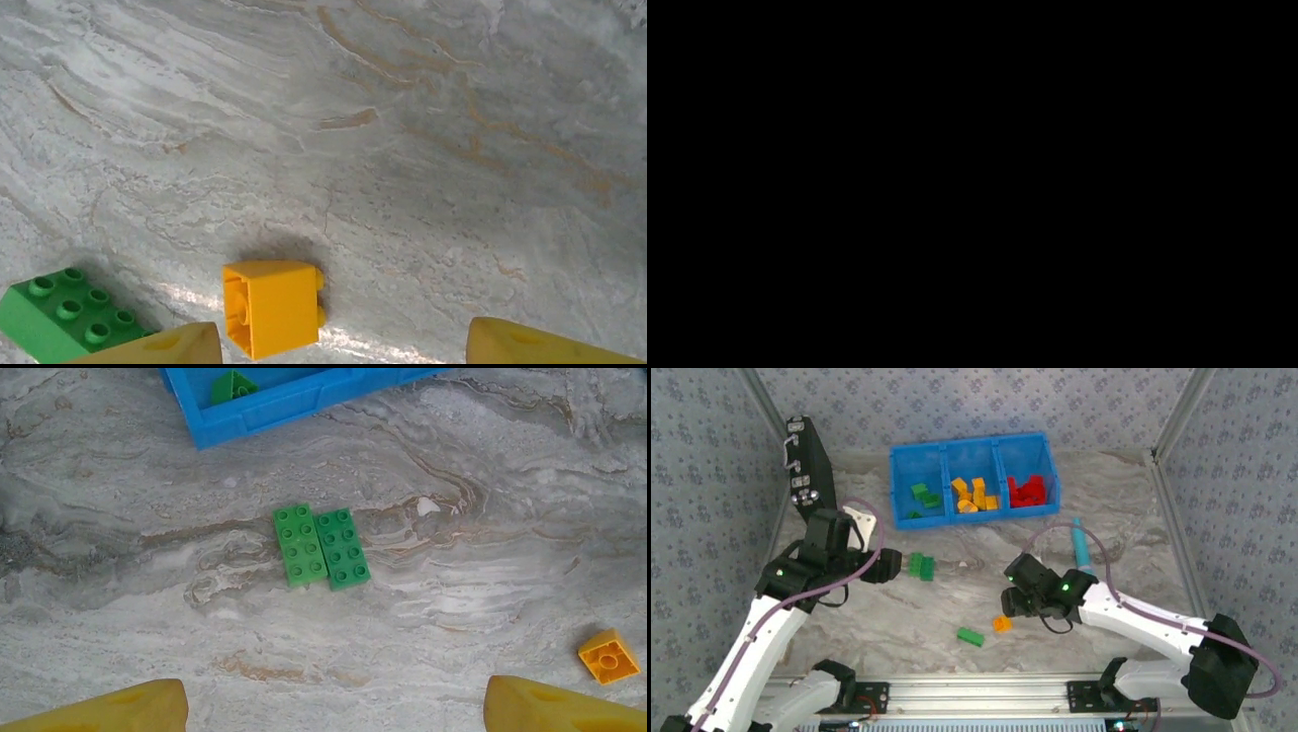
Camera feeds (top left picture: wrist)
Operator: How much approach distance remains between the fingertips and the orange brick at pixel x=272, y=307? In cm, please.
Robot: 5.6
Operator: Is the orange brick at pixel x=272, y=307 positioned to the left or right of the gripper in this frame?
Robot: left
Operator: Is the green brick at pixel x=66, y=313 at a distance of less than 9 centimetres from the tips of the gripper fingers? (yes/no)
Robot: no
